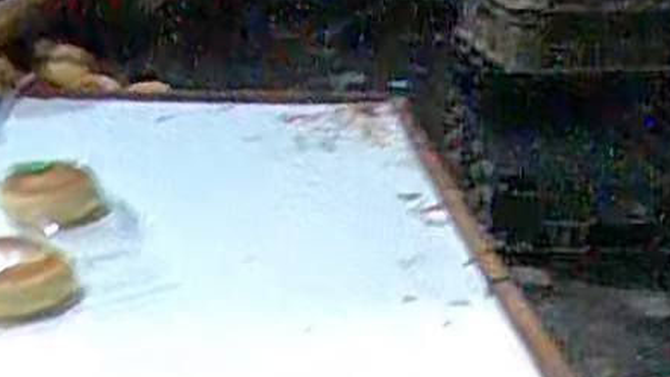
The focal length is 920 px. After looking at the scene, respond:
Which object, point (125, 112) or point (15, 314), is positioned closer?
point (15, 314)

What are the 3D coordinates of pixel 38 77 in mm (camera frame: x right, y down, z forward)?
(-479, -179, 1512)

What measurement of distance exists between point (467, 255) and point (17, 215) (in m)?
0.444

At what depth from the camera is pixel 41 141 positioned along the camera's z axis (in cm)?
118.3

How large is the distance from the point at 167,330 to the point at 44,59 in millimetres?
761

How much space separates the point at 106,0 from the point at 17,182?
512 millimetres

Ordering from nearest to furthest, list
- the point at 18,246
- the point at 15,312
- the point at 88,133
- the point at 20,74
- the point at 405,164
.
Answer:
the point at 15,312 < the point at 18,246 < the point at 405,164 < the point at 88,133 < the point at 20,74

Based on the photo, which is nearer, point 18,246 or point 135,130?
point 18,246

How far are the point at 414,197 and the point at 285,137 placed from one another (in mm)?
227

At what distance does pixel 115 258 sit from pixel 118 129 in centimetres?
35.5

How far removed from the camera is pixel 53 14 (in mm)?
1475

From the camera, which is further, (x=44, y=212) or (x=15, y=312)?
(x=44, y=212)

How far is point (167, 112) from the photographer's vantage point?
3.995 feet

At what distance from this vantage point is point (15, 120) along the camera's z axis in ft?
3.979

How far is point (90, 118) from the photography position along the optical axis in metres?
1.223

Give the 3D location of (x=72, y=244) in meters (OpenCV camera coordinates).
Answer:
(-0.252, 0.054, 0.896)

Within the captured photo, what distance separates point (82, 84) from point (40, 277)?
823 millimetres

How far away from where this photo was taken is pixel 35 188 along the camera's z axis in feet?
3.094

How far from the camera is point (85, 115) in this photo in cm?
122.9

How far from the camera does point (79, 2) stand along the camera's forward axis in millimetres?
1438

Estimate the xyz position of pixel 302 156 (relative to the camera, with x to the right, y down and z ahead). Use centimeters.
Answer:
(-4.0, -4.0, 114.6)

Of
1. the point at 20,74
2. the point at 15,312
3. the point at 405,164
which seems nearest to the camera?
the point at 15,312

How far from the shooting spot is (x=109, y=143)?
3.895 feet
